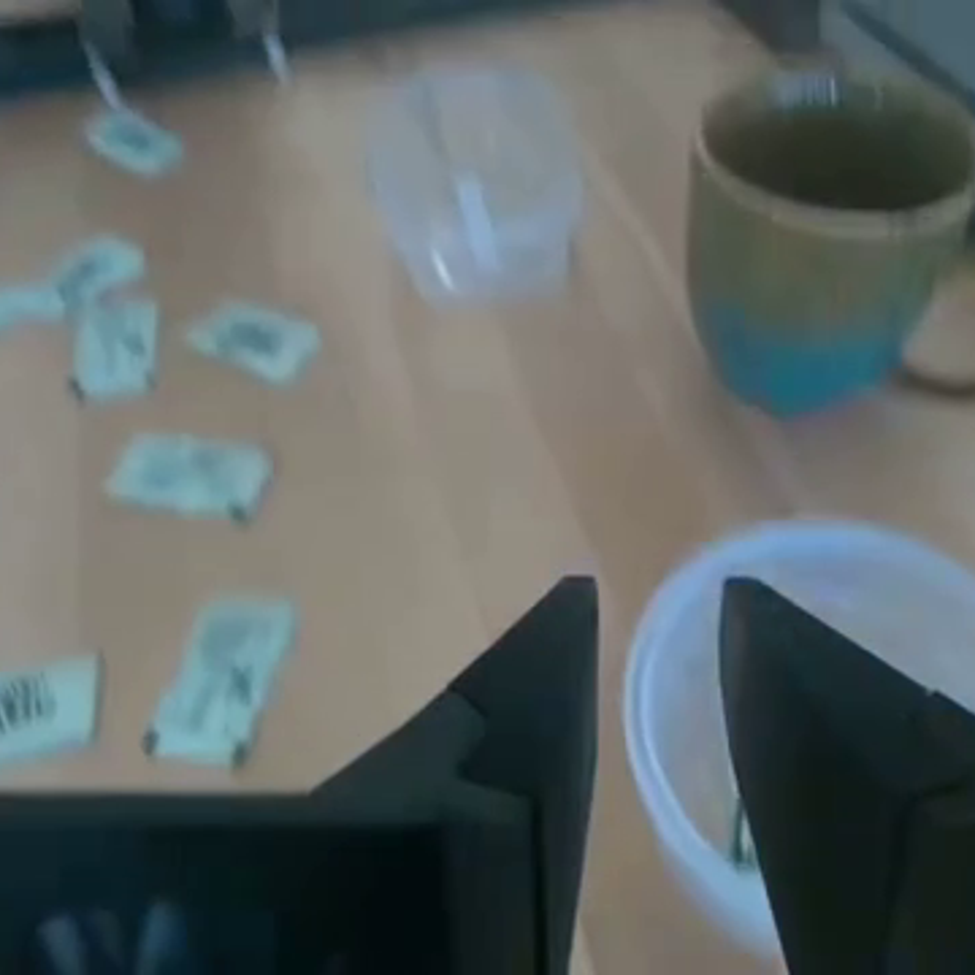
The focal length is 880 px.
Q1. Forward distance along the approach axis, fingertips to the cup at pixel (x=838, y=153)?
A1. Approximately 272 millimeters

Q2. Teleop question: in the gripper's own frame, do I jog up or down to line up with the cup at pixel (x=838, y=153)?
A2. Up

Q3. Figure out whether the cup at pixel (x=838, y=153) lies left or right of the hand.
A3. Right

